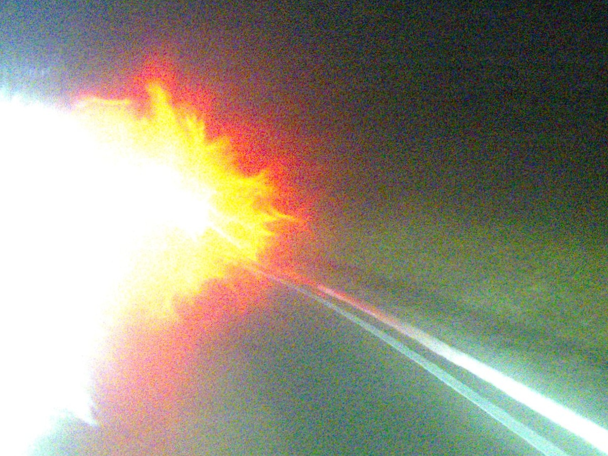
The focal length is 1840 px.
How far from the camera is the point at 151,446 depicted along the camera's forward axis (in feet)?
36.1

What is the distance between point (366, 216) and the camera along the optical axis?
39.6 m

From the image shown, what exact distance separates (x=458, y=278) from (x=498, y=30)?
56.6 ft

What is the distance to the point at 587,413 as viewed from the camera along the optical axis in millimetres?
11962

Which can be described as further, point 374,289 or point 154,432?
point 374,289

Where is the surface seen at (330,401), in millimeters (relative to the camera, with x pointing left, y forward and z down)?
(-189, 13302, 1248)

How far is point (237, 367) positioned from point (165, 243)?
78.5 feet

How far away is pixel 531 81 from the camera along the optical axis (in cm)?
3429

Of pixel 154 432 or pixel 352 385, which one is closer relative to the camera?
pixel 154 432

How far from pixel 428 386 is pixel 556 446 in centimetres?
325

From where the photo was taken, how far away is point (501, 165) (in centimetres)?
3439

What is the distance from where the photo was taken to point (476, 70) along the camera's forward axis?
39363mm

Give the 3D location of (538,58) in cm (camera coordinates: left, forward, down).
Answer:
(-431, 3388, -310)

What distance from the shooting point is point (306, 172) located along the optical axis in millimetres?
54283

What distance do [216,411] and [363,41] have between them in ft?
133

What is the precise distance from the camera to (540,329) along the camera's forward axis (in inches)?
742

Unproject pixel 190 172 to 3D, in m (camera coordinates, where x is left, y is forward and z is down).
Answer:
(2.41, 39.16, -1.16)

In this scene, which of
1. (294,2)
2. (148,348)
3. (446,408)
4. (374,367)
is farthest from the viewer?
(294,2)

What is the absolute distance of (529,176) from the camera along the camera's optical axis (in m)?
30.3

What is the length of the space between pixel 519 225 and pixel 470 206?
497 cm

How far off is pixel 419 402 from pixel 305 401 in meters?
0.83

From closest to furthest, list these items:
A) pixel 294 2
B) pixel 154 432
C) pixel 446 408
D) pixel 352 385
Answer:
pixel 154 432, pixel 446 408, pixel 352 385, pixel 294 2

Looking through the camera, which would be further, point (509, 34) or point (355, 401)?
point (509, 34)
